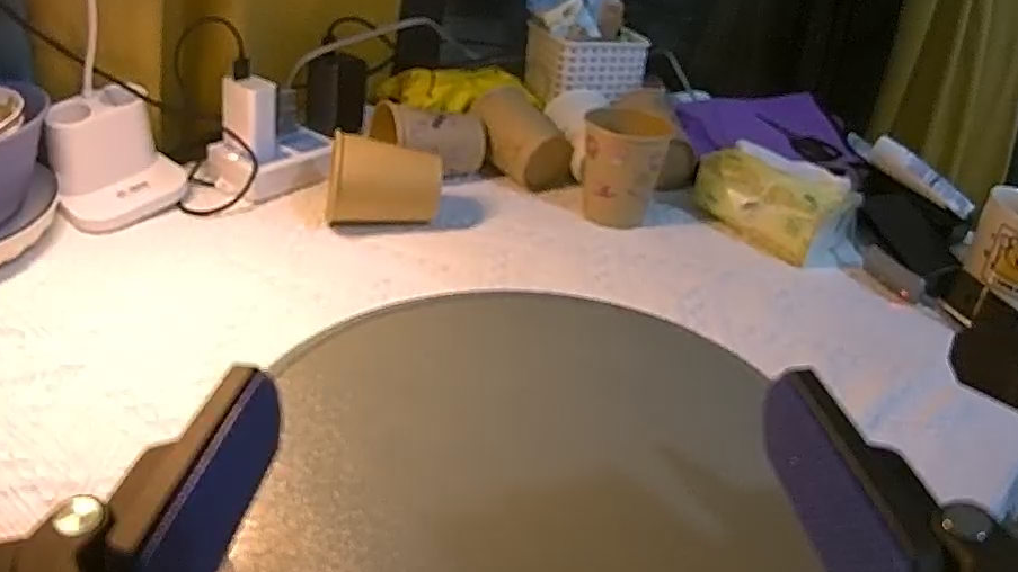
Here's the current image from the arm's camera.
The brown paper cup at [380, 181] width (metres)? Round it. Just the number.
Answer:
0.06
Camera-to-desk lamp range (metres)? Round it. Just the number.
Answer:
0.47
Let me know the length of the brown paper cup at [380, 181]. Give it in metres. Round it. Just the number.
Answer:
0.08
